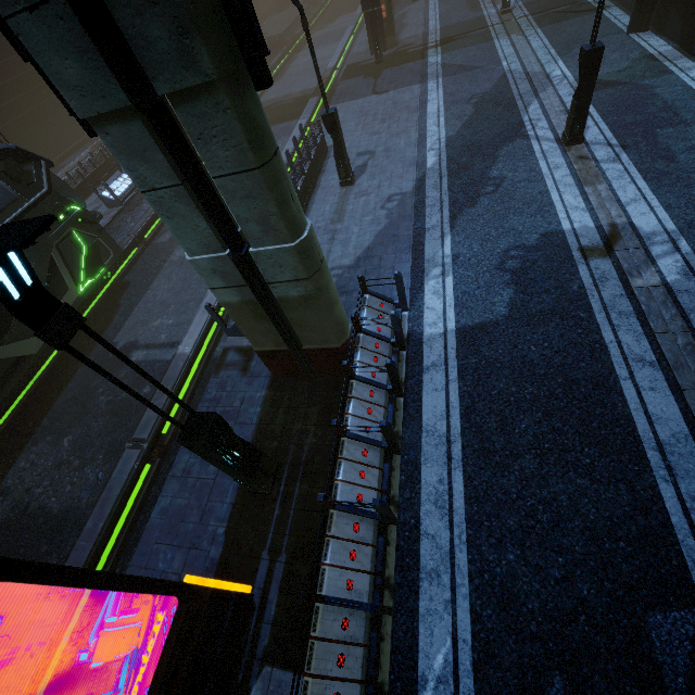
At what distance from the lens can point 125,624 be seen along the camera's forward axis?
595cm

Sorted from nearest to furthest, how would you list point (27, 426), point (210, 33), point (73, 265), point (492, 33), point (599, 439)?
point (210, 33) → point (599, 439) → point (27, 426) → point (73, 265) → point (492, 33)

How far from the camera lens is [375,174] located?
13297mm

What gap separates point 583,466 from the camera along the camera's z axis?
5652mm

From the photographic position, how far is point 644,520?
16.5ft

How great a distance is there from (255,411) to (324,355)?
7.24 ft

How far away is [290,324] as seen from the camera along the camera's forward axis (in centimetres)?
657

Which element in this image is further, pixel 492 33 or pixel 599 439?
pixel 492 33

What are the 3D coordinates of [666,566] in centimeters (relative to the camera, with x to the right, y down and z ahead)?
(431, 296, 470)

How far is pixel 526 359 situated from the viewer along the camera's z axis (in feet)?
23.1

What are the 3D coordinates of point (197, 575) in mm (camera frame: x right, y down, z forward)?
(-2659, 4023, 6145)

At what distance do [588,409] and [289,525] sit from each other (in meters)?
5.71

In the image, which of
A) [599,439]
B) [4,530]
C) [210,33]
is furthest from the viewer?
[4,530]

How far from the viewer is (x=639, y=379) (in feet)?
20.5

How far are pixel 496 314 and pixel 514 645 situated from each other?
5.87m

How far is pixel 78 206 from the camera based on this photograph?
12.8 meters

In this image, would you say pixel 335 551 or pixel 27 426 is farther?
pixel 27 426

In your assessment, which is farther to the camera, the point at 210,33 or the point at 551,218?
the point at 551,218

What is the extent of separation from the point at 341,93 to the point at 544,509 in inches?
898

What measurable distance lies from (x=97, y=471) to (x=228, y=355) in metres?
4.80

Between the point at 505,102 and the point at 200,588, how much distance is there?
725 inches

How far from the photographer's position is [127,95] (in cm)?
363

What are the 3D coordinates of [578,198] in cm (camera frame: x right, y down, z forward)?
(639, -413, 962)
